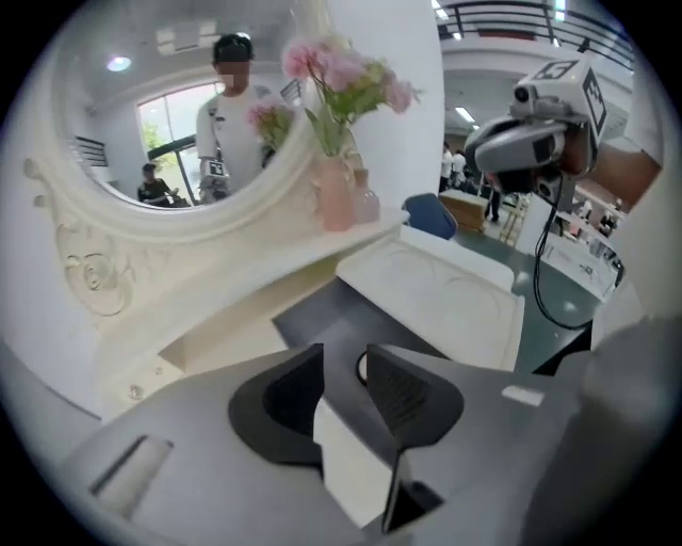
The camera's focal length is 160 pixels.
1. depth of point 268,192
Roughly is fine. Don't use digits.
Two hundred forty-nine millimetres.
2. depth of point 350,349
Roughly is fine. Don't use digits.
One hundred sixty-four millimetres.
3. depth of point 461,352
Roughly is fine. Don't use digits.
One hundred thirty-one millimetres.
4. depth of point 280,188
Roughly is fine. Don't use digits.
Two hundred sixty-one millimetres.
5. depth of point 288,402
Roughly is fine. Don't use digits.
Sixty-one millimetres.
